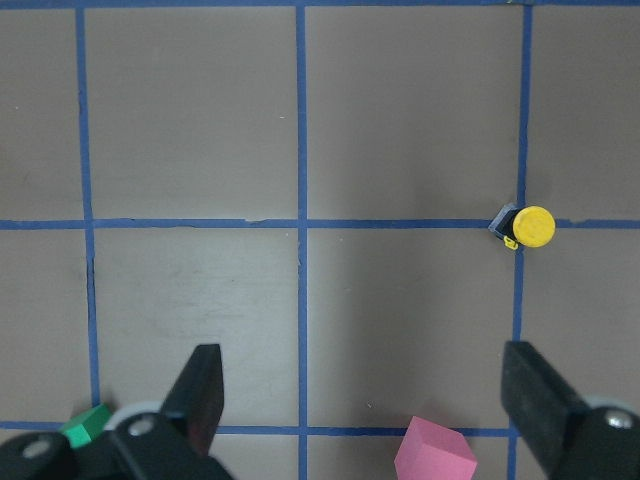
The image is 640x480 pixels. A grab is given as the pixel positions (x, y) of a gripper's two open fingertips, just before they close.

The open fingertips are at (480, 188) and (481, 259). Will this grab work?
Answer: No

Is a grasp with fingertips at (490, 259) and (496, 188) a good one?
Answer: No

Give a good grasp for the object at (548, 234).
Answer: [[517, 254], [527, 195]]

